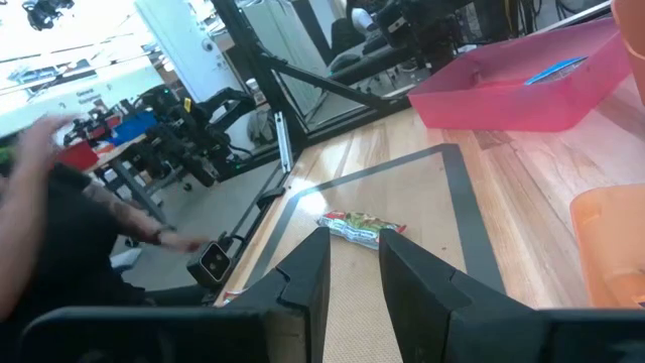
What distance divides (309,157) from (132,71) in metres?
3.61

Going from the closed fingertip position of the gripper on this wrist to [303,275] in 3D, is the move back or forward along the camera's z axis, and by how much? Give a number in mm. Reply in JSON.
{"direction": "back", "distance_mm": 38}

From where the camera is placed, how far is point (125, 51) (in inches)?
136.81

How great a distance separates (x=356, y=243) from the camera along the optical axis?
0.40 metres

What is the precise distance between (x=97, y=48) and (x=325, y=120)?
11.816ft

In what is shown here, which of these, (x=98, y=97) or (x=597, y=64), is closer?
(x=597, y=64)

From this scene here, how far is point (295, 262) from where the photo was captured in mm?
78

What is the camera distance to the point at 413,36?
0.51 meters

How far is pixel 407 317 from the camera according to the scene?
79 mm

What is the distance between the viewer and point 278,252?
46.5 cm

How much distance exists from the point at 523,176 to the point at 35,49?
4.20 metres

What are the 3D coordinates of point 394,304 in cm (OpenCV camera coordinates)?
(1.9, 3.3, 8.8)

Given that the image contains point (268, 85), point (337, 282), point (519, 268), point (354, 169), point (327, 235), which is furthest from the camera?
point (268, 85)

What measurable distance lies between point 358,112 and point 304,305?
758mm

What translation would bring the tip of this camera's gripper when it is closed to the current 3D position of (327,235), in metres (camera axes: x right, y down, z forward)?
(-0.009, -0.003, -0.012)

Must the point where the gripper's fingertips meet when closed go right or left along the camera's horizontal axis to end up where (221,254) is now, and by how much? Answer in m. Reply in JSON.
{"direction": "left", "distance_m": 0.160}

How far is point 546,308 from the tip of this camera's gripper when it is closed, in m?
0.20

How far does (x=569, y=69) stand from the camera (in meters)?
0.46

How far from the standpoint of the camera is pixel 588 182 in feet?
1.01

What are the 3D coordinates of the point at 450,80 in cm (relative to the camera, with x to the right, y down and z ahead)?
(24.0, -19.3, 61.3)

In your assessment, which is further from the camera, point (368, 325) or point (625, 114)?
point (625, 114)

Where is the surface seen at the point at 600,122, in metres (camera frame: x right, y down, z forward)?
(0.318, -0.069, 0.372)

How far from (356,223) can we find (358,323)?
0.14 m

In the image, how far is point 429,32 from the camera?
61.6 centimetres

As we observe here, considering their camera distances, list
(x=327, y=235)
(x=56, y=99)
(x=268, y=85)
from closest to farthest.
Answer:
(x=327, y=235), (x=268, y=85), (x=56, y=99)

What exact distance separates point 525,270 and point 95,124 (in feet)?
11.94

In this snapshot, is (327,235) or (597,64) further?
(597,64)
